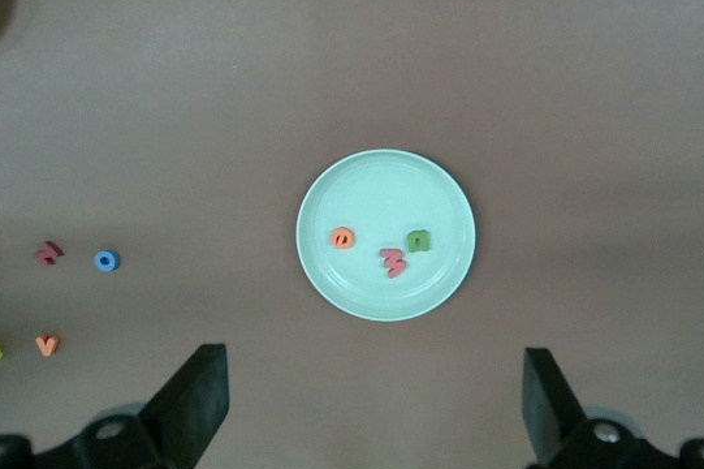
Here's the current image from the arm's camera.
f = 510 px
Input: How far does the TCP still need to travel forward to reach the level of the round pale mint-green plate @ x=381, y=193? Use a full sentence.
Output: Only counting the approach direction, the round pale mint-green plate is forward of the fingertip plane by 41 centimeters.
